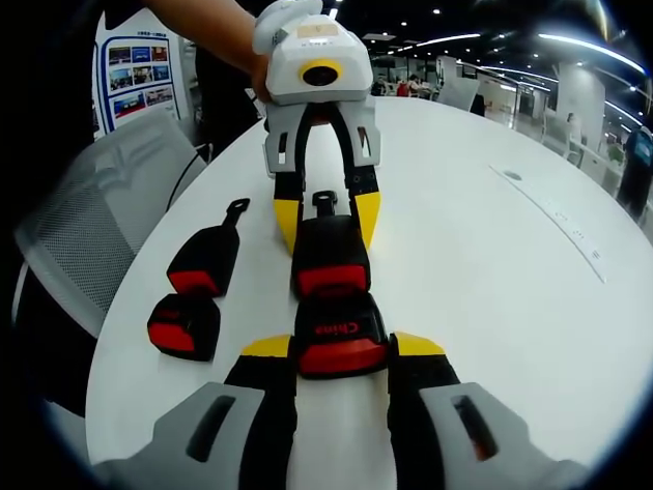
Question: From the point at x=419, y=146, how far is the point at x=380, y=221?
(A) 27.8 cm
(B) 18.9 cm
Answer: A

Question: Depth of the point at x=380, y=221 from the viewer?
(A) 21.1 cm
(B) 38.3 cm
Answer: A

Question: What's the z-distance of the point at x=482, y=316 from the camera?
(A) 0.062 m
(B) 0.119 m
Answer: B

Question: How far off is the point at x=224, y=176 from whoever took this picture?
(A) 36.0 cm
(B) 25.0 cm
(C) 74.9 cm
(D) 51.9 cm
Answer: A

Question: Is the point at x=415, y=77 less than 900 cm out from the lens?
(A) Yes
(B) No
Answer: A

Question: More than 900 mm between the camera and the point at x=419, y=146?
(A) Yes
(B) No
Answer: B

